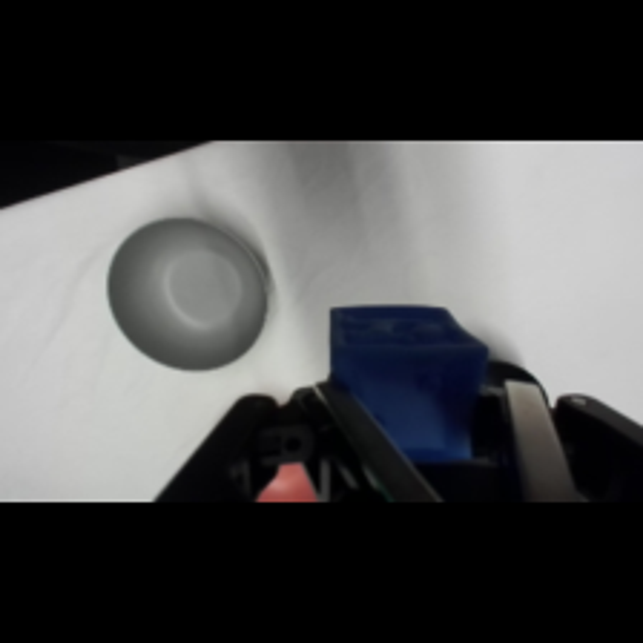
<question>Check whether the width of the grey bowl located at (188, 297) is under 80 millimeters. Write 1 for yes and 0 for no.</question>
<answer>0</answer>
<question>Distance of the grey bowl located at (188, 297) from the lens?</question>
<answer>Roughly 438 millimeters.</answer>
